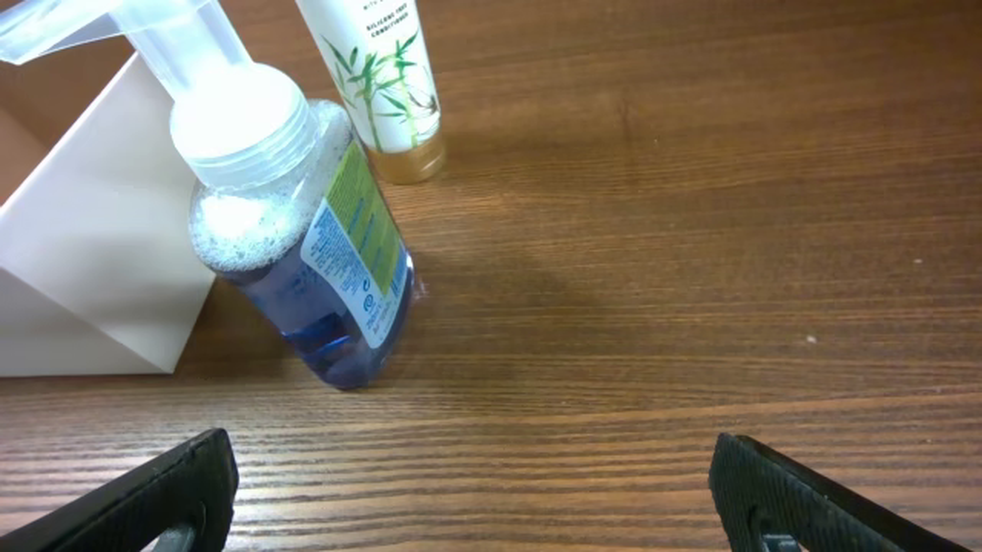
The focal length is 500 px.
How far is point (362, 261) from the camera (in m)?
0.196
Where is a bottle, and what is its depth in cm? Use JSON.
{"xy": [365, 31], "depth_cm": 23.3}
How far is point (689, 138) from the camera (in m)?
0.293
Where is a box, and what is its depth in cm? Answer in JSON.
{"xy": [103, 275], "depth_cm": 20.1}
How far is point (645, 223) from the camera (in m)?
0.260
